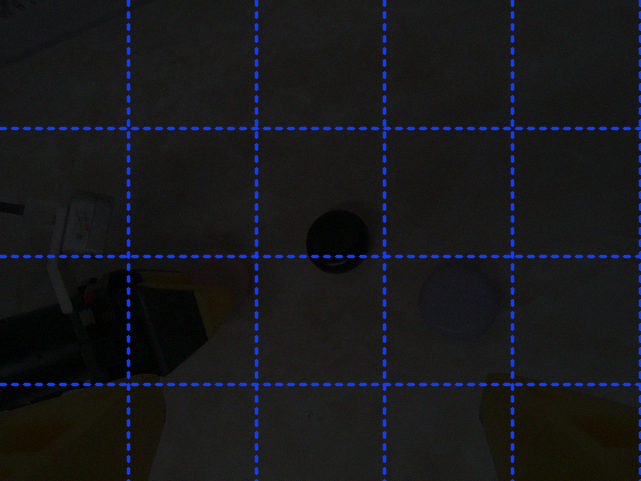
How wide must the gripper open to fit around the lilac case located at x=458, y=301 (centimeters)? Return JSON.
{"value_cm": 4.9}
